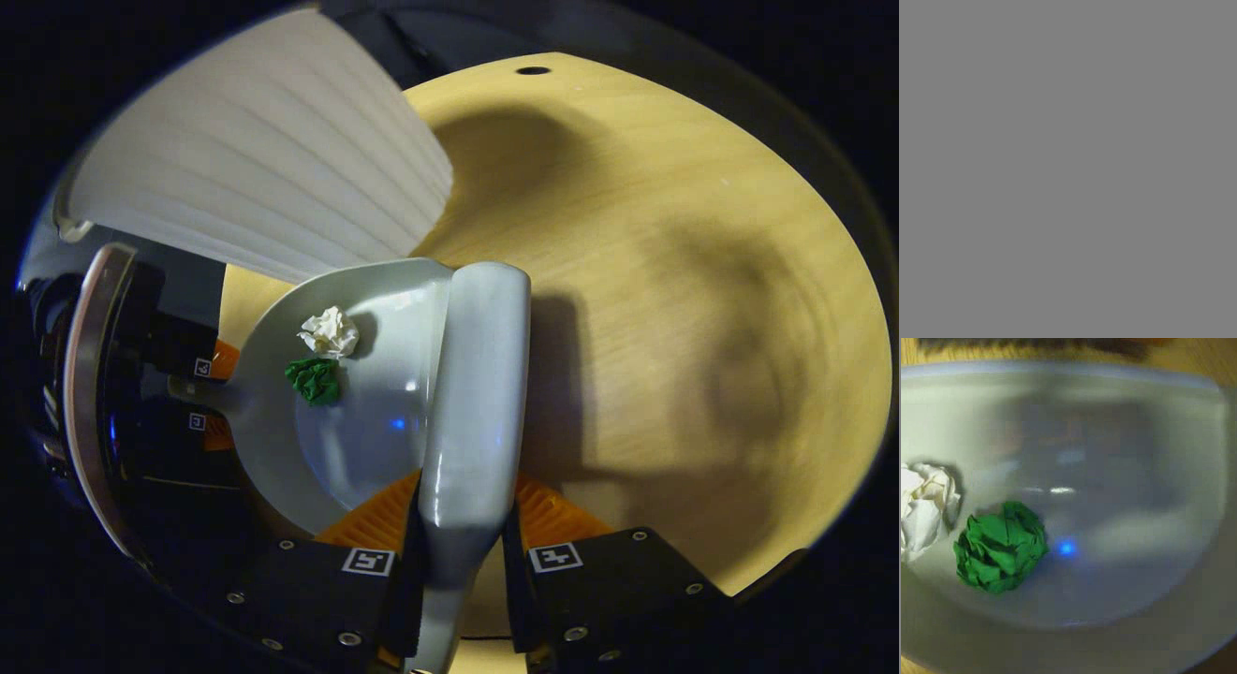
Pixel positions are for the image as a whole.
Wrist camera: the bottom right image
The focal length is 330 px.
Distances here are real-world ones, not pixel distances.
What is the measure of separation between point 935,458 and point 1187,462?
0.435 ft

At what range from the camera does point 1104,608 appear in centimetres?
15.1

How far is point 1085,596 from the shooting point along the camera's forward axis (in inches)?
6.01

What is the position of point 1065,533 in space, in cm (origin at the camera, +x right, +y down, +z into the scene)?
(-0.2, 1.5, 15.9)

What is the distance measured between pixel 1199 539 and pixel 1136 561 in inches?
1.47

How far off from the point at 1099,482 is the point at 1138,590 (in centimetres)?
6.5

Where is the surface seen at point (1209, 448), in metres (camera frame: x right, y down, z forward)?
(0.078, -0.037, 0.166)

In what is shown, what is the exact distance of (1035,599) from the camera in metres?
0.150

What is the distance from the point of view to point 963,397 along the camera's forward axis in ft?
0.502

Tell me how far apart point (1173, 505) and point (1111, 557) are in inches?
1.76

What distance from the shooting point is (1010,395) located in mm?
155

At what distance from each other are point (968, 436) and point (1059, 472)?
0.051m

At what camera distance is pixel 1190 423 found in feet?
0.542

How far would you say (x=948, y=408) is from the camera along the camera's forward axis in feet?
0.503

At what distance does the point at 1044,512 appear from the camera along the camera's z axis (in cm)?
15.9

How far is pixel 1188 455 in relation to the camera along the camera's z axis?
0.544 ft

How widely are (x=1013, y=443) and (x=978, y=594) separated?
87 millimetres

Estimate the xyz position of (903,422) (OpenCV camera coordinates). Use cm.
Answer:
(-8.7, -5.1, 15.1)
